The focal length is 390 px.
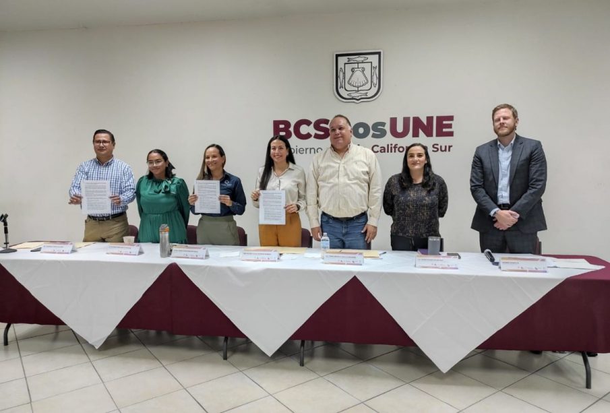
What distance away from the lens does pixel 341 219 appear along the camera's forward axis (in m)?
2.82

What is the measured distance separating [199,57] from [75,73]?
157 centimetres

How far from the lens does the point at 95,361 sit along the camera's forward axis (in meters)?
2.47

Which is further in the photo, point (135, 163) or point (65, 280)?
point (135, 163)

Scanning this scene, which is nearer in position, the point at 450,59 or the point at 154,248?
the point at 154,248

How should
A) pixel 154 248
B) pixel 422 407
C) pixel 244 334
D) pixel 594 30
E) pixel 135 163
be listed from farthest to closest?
pixel 135 163, pixel 594 30, pixel 154 248, pixel 244 334, pixel 422 407

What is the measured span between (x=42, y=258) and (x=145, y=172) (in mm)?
2263

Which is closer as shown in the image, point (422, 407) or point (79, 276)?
point (422, 407)

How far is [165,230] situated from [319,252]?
1.01 metres

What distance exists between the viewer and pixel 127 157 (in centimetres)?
464

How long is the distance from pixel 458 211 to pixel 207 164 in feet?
8.75

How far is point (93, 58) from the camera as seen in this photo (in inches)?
180

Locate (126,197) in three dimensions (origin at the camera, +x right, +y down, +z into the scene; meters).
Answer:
(-1.45, -0.07, 3.14)

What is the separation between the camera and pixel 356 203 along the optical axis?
2729 millimetres

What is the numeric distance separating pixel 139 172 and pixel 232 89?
1503mm

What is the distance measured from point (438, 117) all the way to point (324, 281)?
259 cm

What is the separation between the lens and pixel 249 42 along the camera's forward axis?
14.0 feet

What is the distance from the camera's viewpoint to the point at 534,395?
2.07 m

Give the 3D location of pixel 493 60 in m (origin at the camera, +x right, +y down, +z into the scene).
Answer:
(1.88, -1.45, 3.85)

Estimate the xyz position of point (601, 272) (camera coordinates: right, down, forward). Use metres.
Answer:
(1.61, 0.36, 2.11)

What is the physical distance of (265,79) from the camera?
427 cm

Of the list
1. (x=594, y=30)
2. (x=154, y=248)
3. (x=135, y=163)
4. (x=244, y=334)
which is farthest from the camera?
(x=135, y=163)

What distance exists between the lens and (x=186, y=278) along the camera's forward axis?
235 cm
